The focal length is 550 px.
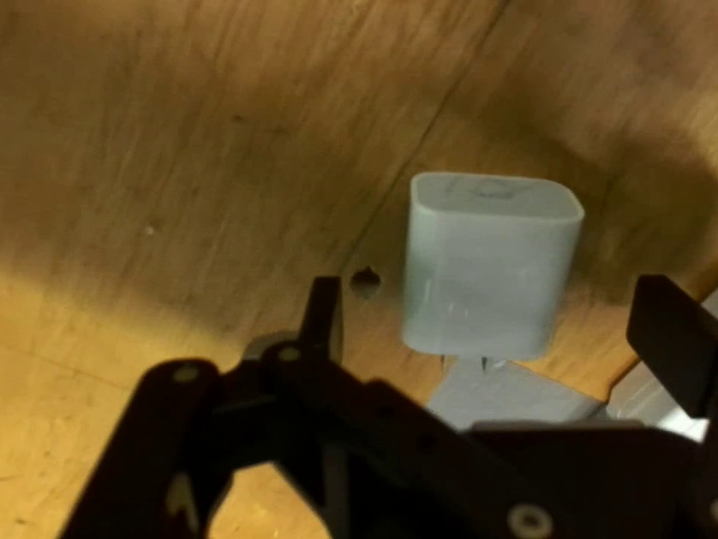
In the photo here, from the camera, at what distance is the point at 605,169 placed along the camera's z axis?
0.488ft

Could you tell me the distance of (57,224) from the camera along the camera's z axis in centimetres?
17.0

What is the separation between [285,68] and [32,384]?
0.484 feet

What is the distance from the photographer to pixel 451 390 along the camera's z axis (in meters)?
0.20

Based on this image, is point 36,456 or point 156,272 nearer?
point 156,272

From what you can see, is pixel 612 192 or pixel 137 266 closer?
pixel 612 192

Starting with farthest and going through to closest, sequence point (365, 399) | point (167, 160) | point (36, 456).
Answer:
point (36, 456) → point (167, 160) → point (365, 399)

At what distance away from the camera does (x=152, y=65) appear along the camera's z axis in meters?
0.14

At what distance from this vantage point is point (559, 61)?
0.14 meters

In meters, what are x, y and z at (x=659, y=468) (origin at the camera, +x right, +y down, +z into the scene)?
(0.046, 0.031, 0.081)

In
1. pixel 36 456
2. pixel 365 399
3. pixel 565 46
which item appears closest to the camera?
pixel 365 399

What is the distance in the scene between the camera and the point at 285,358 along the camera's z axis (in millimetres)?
114

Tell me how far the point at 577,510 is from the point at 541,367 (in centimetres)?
11.6

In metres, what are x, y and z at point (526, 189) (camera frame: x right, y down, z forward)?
(0.044, -0.021, 0.143)

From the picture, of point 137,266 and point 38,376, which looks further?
point 38,376

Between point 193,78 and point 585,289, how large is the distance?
0.13 metres

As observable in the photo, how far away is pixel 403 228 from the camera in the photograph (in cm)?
16.3

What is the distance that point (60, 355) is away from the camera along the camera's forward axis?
0.20 m

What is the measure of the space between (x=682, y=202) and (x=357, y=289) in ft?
0.33

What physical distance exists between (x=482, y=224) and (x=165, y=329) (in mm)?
115

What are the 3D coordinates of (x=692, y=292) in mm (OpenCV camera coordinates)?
(106, 7, 168)

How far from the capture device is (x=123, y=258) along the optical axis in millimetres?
175
